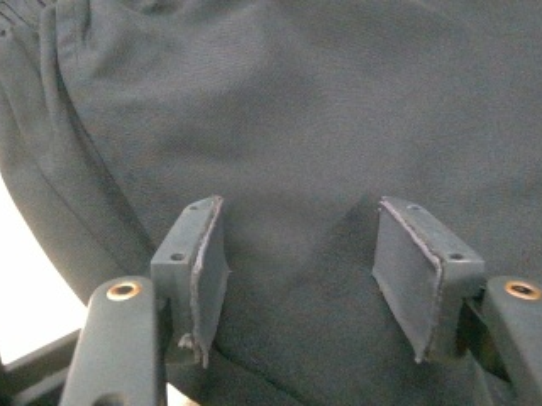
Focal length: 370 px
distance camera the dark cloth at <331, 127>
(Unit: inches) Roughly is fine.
The dark cloth at <331, 127> sits about 6 in away.
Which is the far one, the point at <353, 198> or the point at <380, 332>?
The point at <353, 198> is further away.
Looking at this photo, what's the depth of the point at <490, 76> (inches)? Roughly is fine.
Estimated at 7 in.
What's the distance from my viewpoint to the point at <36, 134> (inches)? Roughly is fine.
I'd say 6 in.
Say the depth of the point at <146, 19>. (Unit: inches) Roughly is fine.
Close to 7 in.
